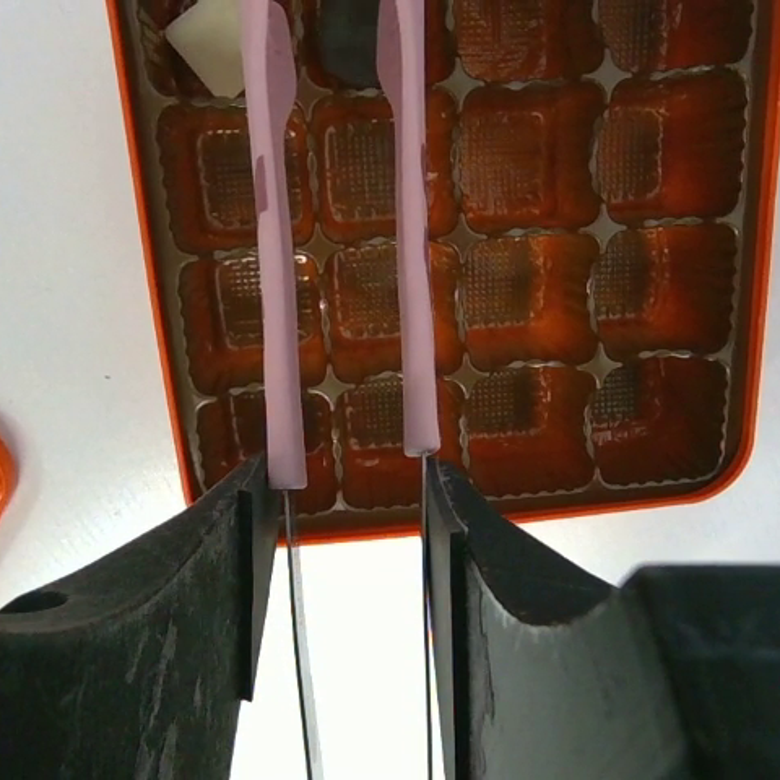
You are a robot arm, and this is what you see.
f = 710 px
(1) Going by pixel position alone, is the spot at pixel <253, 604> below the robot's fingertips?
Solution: yes
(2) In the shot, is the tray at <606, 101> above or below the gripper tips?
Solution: above
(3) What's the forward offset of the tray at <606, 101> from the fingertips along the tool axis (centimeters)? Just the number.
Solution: 11.6
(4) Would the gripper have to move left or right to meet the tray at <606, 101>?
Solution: right
